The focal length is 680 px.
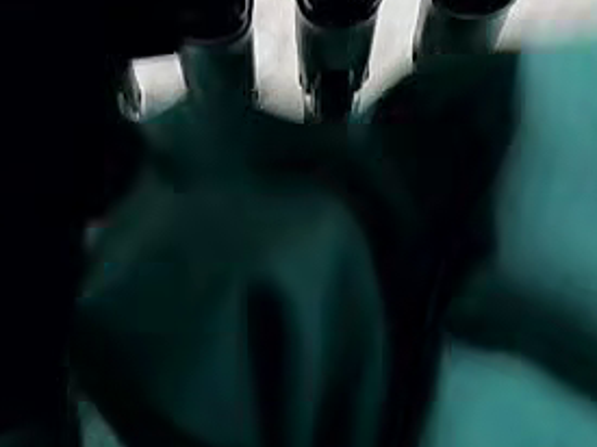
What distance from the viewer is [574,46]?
0.089 meters

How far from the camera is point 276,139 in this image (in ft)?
0.314

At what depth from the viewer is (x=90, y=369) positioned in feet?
0.255

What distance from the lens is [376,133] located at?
0.102 metres

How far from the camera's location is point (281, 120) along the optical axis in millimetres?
100

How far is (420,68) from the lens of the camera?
0.094 meters

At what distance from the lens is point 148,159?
0.089m

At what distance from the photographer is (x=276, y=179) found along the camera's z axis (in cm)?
9.0

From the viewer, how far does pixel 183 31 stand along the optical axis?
5.9 centimetres
